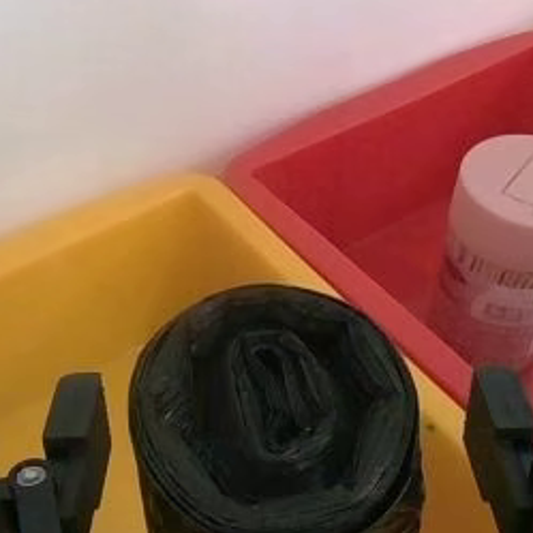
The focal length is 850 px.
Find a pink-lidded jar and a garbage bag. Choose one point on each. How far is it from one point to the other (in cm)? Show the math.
Pink-lidded jar: pixel (529, 200), depth ≈ 28.2 cm
Garbage bag: pixel (272, 399), depth ≈ 13.9 cm
Gap across the image ≈ 10.3 cm
Depth gap = 28.2 - 13.9 = 14.3 cm
Straight-line distance = sqrt(gap across the image^2 + depth gap^2) = sqrt(10.3^2 + 14.3^2) = 17.6 cm
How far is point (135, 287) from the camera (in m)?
0.31
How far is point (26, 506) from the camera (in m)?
0.14
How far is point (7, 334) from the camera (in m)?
0.28
